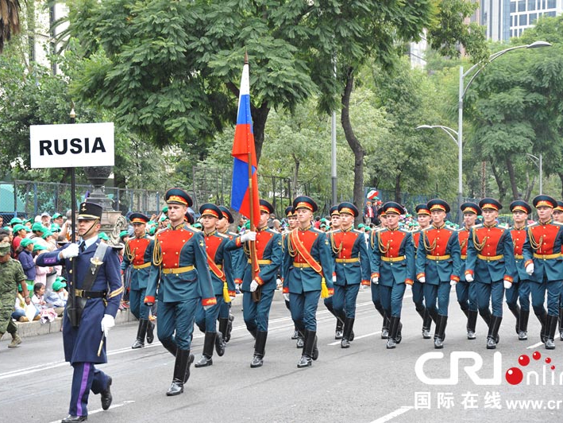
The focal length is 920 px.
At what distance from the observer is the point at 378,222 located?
34592mm

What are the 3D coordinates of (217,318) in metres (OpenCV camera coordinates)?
(-0.89, 1.47, 12.62)

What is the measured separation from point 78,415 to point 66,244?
1622 mm

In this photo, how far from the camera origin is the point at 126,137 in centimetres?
3582

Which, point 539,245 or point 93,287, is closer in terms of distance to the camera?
point 93,287

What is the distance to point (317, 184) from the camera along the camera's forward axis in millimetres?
39312

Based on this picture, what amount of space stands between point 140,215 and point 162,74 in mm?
8800

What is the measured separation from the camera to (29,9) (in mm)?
38505

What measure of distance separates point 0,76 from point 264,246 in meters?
25.0

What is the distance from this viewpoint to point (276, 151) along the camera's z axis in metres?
35.3

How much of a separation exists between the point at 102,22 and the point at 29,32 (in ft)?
75.1

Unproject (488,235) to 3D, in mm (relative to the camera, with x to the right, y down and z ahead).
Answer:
(3011, 352, 13303)

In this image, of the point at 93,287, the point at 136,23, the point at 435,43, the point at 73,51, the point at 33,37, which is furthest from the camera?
the point at 33,37

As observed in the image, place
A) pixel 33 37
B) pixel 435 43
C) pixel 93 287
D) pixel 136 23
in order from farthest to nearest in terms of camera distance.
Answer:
pixel 33 37, pixel 435 43, pixel 136 23, pixel 93 287

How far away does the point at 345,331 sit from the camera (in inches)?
509

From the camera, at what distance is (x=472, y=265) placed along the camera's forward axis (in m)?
13.2

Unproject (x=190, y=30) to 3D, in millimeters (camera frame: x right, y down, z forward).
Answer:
(-2133, -4256, 21579)

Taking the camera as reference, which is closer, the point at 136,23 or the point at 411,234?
the point at 411,234

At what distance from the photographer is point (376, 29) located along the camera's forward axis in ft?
79.4

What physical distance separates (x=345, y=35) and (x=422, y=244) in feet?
31.3

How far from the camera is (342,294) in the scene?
13.3 m

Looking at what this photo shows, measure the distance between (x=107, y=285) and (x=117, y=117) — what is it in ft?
45.7
